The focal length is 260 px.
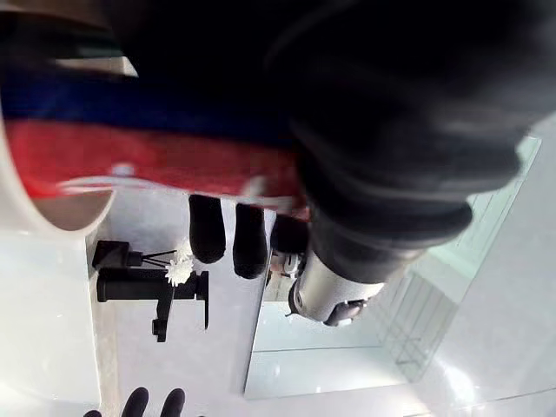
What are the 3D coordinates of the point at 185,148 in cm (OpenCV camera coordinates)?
(-2.8, -2.0, 7.3)

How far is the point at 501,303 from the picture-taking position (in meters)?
0.862

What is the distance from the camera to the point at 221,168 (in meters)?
0.072

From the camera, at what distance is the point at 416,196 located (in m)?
0.062

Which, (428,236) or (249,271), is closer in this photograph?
(428,236)

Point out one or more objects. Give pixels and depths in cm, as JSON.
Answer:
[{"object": "tube", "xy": [131, 162], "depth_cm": 7.6}]

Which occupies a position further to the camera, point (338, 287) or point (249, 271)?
point (249, 271)

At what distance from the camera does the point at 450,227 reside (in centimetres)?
6.8

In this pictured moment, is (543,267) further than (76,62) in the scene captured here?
Yes

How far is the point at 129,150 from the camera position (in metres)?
0.075

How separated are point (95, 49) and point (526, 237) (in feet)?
3.535

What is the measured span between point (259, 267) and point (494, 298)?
3.321 feet

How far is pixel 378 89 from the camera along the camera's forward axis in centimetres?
5.2

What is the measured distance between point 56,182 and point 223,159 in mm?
50

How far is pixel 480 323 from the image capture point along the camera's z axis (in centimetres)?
87.7

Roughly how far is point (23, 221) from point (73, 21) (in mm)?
62

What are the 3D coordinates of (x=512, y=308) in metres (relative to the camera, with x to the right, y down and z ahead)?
(0.749, 0.299, 0.879)

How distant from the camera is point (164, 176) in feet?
0.238
